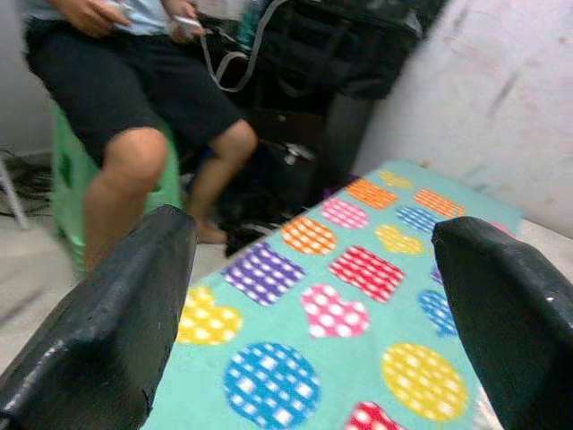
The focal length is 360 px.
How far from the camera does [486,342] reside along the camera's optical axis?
0.258 ft

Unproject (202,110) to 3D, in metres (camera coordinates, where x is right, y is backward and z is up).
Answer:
(-0.231, -1.001, 0.281)

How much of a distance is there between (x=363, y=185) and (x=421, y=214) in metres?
0.189

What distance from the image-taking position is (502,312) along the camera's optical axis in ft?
0.236

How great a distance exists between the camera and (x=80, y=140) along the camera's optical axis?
2.630ft

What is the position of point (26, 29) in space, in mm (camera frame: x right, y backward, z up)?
(-596, -837, 422)

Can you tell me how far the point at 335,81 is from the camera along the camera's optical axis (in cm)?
106.6

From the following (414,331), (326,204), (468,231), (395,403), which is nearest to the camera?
(468,231)

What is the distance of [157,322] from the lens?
2.87 inches

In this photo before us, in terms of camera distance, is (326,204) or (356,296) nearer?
(356,296)

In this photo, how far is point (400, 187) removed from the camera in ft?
3.841

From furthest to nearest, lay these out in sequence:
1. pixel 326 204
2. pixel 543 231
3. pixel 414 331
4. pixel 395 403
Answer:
1. pixel 543 231
2. pixel 326 204
3. pixel 414 331
4. pixel 395 403

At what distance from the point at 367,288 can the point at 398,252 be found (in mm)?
183

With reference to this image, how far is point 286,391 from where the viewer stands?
19.65 inches

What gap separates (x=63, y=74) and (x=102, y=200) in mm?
294

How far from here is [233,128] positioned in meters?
1.059

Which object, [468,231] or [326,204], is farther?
[326,204]

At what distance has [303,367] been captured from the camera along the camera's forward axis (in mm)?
537

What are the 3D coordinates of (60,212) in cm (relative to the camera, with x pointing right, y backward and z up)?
(-68.4, -110.1, 0.1)

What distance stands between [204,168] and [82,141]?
38.7 cm

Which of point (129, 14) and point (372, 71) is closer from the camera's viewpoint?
point (129, 14)

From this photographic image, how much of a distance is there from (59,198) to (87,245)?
354 mm
